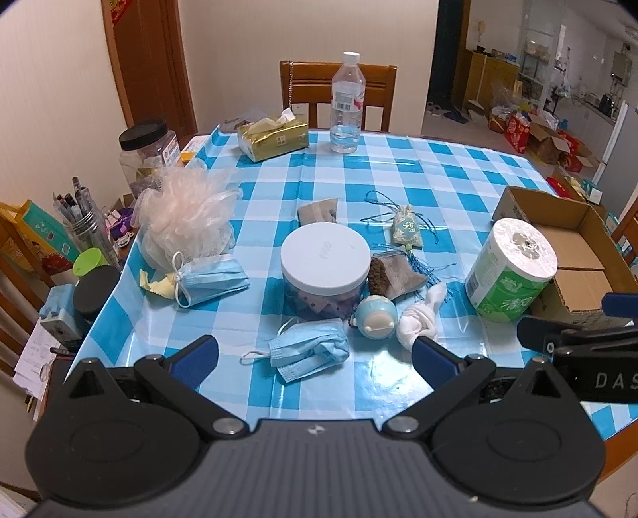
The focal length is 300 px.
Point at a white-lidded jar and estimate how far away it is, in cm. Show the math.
Pixel: (325, 262)
Endpoints: (282, 272), (369, 269)
Apparent span = √((369 - 282)² + (272 - 269)²) = 87 px
Real span ≈ 8.8 cm
Distance = focal length × real span / apparent span = 300 × 8.8 / 87 = 30.3 cm
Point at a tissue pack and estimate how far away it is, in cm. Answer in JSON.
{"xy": [273, 137], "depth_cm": 55.6}
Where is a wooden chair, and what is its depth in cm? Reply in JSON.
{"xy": [314, 85], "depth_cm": 85.2}
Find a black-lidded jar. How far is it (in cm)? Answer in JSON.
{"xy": [149, 153], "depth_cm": 41.0}
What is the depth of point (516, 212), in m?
0.378
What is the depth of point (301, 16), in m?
1.417
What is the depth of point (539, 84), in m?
2.415
